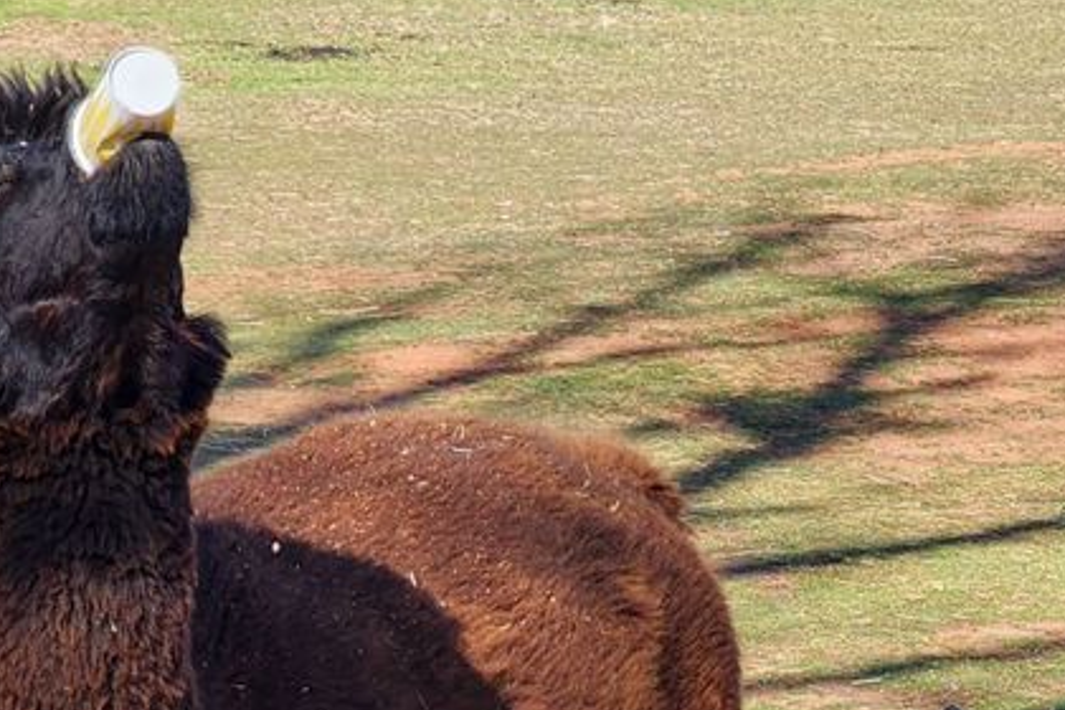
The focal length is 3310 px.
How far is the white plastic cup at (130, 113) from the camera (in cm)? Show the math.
Endpoints: (65, 137), (179, 73)
True size ≈ 13.7 cm
Size in the image = sqrt((179 - 65)^2 + (137 - 73)^2) = 131 px
Depth = focal length * true size / size in the image = 3310 * 13.7 / 131 = 346.2 cm
